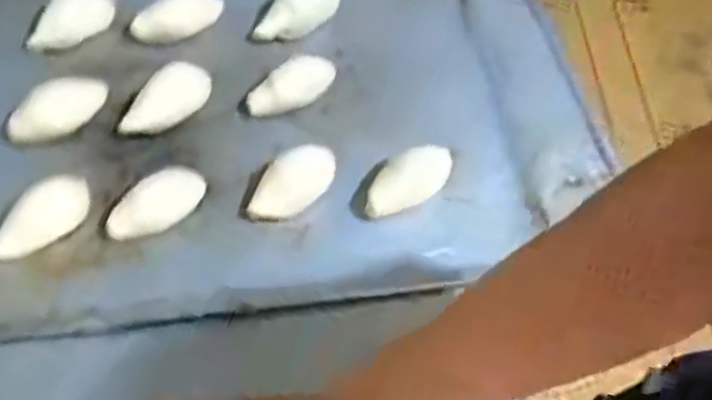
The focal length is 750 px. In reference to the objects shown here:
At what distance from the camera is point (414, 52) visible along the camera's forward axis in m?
0.67

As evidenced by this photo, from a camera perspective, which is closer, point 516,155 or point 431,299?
point 431,299

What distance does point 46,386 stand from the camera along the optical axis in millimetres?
601

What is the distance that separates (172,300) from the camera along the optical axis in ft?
1.76

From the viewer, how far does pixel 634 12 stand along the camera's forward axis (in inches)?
73.32

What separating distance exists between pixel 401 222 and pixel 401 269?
41 millimetres

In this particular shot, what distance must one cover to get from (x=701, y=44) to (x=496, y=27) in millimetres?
1328

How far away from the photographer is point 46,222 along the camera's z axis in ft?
1.74

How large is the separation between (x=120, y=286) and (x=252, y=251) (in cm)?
10.2

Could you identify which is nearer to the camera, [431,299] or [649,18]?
[431,299]

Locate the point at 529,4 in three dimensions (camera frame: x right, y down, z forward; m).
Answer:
(0.159, -0.180, 0.706)

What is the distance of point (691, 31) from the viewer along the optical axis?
1831 millimetres

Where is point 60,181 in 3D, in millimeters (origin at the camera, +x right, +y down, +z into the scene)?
(-222, -13, 540)

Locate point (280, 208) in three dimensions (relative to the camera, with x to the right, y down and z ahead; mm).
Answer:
(-58, 7, 564)

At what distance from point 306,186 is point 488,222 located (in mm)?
145

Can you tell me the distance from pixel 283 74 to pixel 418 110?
0.400 ft

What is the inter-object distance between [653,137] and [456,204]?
124.3 cm

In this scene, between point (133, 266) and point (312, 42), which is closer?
point (133, 266)

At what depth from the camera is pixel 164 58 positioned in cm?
62.8

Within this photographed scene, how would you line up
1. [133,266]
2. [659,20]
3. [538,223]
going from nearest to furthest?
[133,266]
[538,223]
[659,20]

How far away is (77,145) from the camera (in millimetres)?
569

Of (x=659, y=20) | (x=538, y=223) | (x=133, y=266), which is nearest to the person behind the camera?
(x=133, y=266)

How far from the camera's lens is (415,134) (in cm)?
63.6
